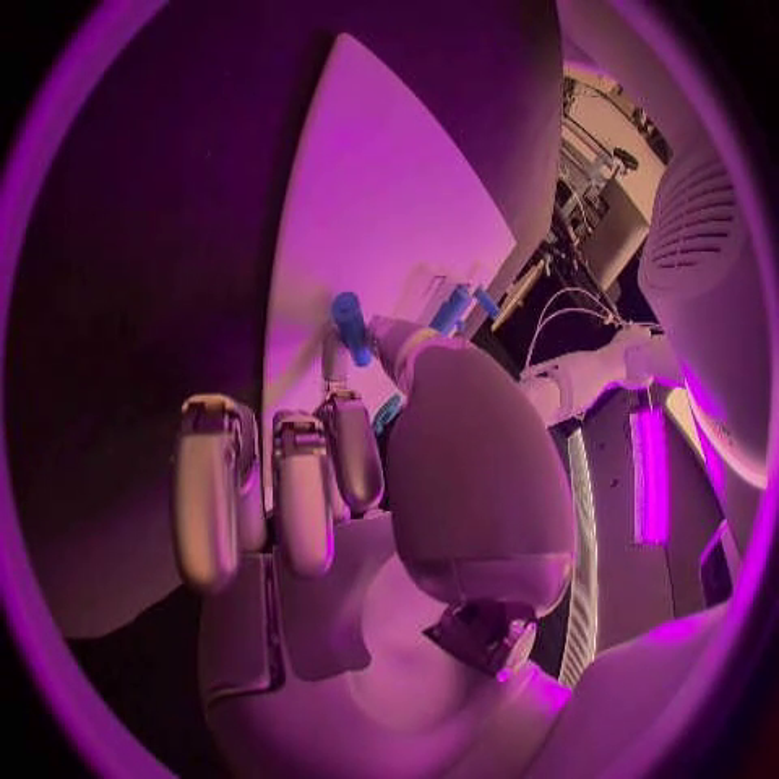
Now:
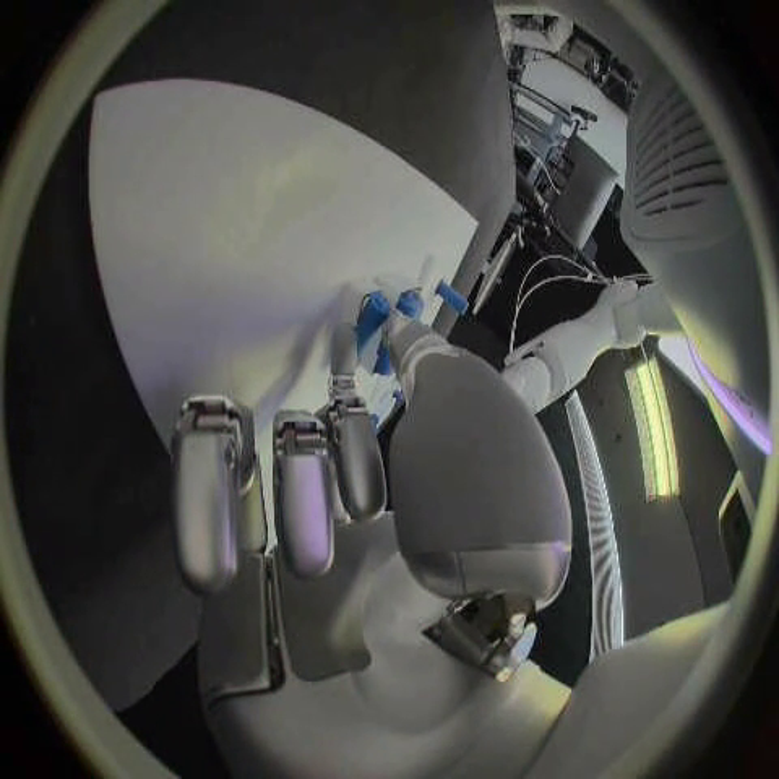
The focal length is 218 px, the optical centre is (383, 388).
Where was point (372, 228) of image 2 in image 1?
[448, 225]
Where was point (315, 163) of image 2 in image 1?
[431, 165]
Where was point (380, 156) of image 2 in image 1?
[466, 173]
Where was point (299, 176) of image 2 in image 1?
[420, 170]
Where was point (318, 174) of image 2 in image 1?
[430, 174]
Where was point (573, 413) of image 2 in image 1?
[574, 450]
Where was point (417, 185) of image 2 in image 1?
[482, 201]
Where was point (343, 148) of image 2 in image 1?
[448, 160]
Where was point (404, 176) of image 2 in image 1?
[476, 191]
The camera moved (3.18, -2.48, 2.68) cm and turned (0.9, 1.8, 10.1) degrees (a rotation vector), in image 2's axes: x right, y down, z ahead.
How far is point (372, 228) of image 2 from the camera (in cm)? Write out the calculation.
Match in image 1: (448, 225)
Lens distortion: too large to triangulate
Depth ≈ 11.4 cm
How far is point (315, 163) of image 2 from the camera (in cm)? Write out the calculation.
Match in image 1: (431, 165)
Lens distortion: too large to triangulate
Depth ≈ 6.5 cm
